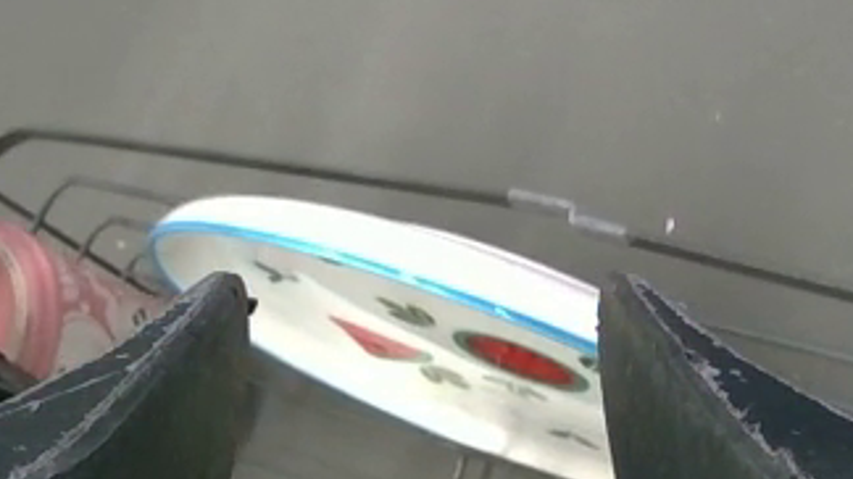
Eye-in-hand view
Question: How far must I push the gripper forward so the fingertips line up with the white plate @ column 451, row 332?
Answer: 6.8 cm

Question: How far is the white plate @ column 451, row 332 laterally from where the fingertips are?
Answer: 0.5 cm to the right

